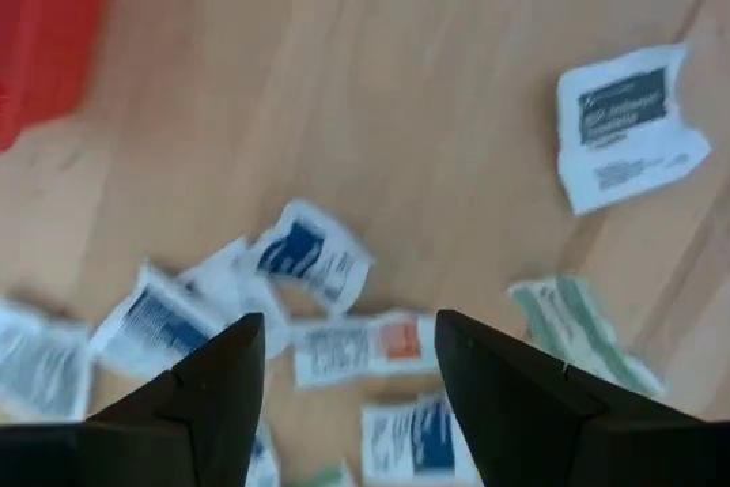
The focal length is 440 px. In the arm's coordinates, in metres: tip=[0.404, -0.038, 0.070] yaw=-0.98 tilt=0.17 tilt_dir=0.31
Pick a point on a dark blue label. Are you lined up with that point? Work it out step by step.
Dark blue label: at (292, 253)
Spot straight below the gripper: (324, 264)
Offset right in the picture ≈ -0.012 m
Offset up in the picture ≈ 0.005 m
Picture right, in the arm's axes = (cos(yaw), sin(yaw)) = (cos(-0.98), sin(-0.98)) = (0.557, -0.830)
Picture up, in the arm's axes = (-sin(yaw), cos(yaw)) = (0.830, 0.557)
Move = offset right × picture right + offset up × picture up = -0.012 × (0.557, -0.830) + 0.005 × (0.830, 0.557) = (-0.003, 0.013) m
New position = tip + move = (0.404, -0.038) + (-0.003, 0.013) = (0.401, -0.025) m
Length of the move = √((-0.003)² + 0.013²) = 0.013 m
Lined up (within 0.02 m)? 0.013 < 0.02, so yes
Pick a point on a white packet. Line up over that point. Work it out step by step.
White packet: at (631, 147)
Spot straight below the gripper: (324, 264)
Offset right in the picture ≈ 0.118 m
Offset up in the picture ≈ 0.046 m
Picture right, in the arm's axes = (cos(yaw), sin(yaw)) = (cos(-0.98), sin(-0.98)) = (0.557, -0.830)
Picture up, in the arm's axes = (-sin(yaw), cos(yaw)) = (0.830, 0.557)
Move = offset right × picture right + offset up × picture up = 0.118 × (0.557, -0.830) + 0.046 × (0.830, 0.557) = (0.104, -0.072) m
New position = tip + move = (0.404, -0.038) + (0.104, -0.072) = (0.508, -0.110) m
Length of the move = √(0.104² + (-0.072)²) = 0.126 m
Lined up before the move (within 0.02 m)? 0.126 ≥ 0.02, so no
